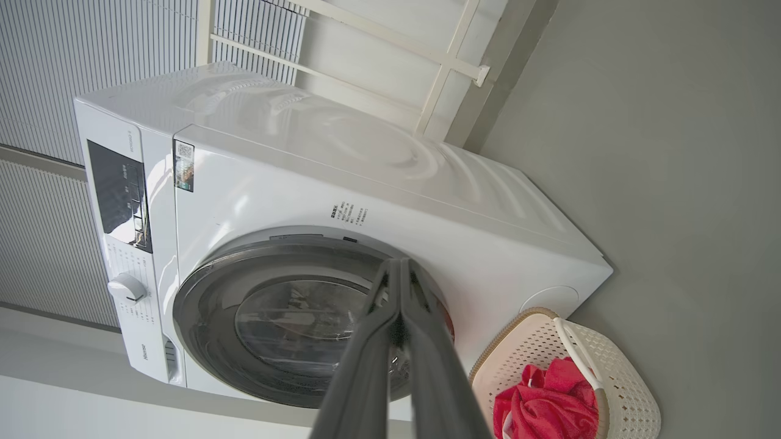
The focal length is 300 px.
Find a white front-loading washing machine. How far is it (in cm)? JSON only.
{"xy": [264, 191], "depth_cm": 39.4}
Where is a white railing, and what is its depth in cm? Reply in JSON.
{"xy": [446, 58], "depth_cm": 105.1}
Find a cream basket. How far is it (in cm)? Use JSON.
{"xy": [540, 337], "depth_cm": 50.9}
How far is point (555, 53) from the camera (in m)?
0.828
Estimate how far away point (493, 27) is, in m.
1.117
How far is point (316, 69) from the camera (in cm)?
115.3
